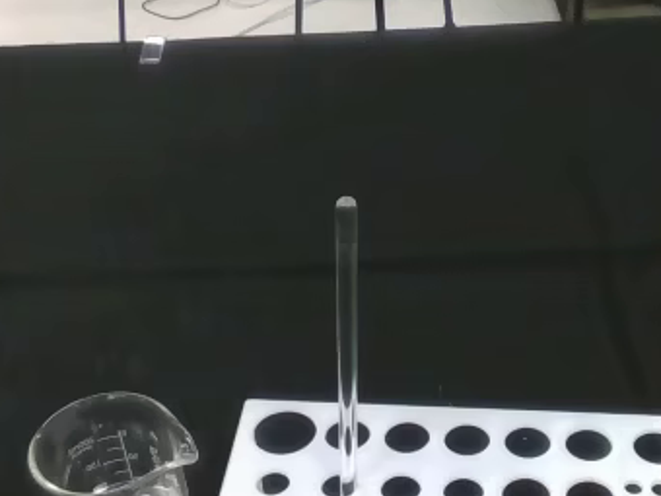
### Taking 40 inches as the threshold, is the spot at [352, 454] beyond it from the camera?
No.

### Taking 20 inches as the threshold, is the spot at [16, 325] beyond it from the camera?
Yes.

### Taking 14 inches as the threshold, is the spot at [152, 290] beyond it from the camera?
Yes.

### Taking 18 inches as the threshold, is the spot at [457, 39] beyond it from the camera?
Yes.

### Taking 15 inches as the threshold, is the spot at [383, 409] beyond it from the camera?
Yes.

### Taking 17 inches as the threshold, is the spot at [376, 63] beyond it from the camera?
Yes.

